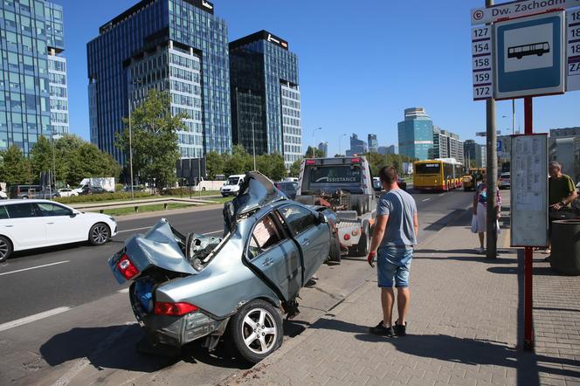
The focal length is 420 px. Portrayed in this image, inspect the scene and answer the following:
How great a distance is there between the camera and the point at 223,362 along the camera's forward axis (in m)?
4.41

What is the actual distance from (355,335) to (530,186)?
236 cm

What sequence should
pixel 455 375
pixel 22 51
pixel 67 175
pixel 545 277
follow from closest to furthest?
1. pixel 455 375
2. pixel 545 277
3. pixel 67 175
4. pixel 22 51

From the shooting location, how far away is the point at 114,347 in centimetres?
503

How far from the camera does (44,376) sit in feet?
14.2

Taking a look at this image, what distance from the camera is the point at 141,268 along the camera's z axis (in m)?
3.89

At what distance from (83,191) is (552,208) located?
58032mm

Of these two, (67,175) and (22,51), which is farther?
(22,51)

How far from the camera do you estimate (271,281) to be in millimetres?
4574

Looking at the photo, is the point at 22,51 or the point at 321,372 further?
the point at 22,51

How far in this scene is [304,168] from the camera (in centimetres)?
1131

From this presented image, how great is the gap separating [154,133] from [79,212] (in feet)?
121

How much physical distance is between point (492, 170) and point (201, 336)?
7.28m

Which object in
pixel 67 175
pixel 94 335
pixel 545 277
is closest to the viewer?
pixel 94 335

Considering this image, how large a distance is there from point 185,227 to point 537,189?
14.4m

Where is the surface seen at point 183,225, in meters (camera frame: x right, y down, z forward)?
(-4.42, 1.36, 17.52)

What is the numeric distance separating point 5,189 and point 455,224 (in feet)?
182

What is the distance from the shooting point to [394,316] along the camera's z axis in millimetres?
5234

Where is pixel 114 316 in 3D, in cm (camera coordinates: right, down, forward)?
(-253, 179, 609)

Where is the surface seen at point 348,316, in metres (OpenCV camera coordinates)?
(0.74, 1.55, 5.26)

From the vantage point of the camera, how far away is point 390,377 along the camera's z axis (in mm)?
3568

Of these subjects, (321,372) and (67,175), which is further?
(67,175)

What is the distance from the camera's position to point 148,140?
46188 mm
